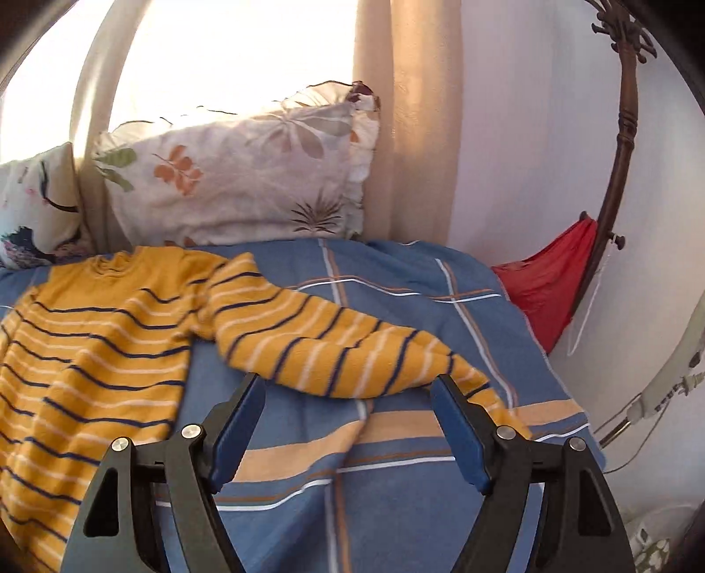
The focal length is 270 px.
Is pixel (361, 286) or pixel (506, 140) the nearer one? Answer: Pixel (361, 286)
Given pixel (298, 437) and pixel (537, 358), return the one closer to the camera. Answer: Pixel (298, 437)
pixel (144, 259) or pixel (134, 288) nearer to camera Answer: Pixel (134, 288)
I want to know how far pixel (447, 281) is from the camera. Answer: 38.0 centimetres
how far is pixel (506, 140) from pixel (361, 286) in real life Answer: 52.1 centimetres
